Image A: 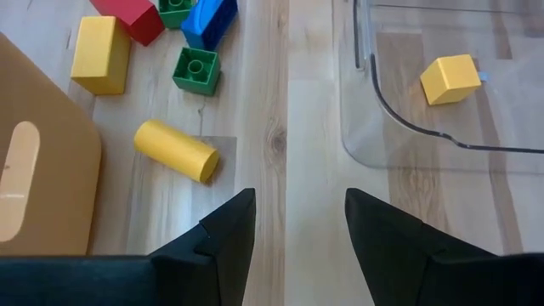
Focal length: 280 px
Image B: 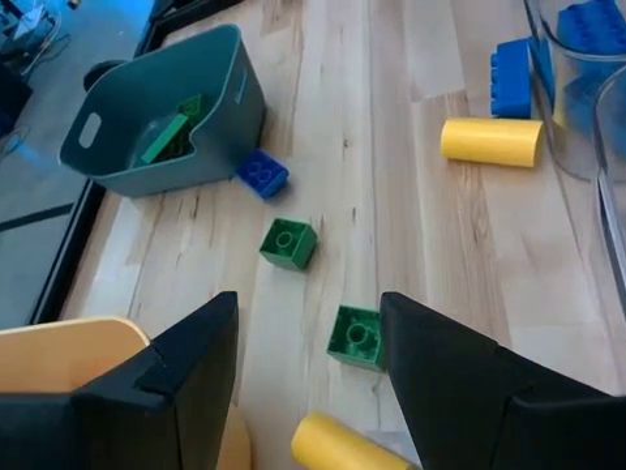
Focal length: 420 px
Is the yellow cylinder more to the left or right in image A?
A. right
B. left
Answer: B
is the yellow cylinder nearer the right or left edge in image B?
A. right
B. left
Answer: A
